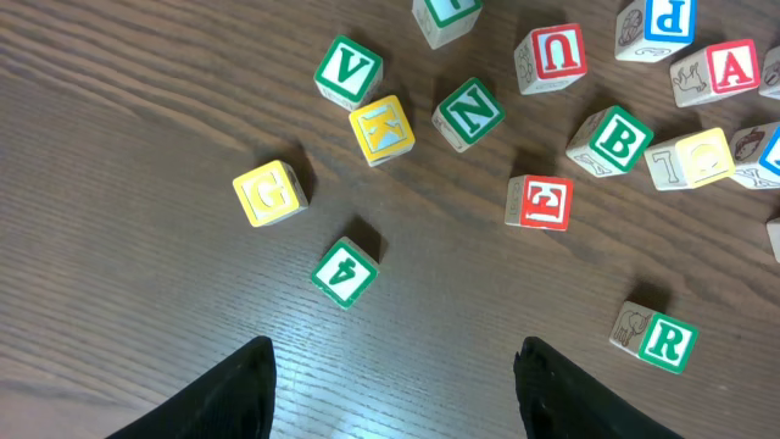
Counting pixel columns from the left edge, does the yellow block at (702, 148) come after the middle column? yes
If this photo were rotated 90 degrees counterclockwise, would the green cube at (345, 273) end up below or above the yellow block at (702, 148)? below
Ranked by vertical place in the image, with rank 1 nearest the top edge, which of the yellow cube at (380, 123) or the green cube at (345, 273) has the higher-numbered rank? the green cube
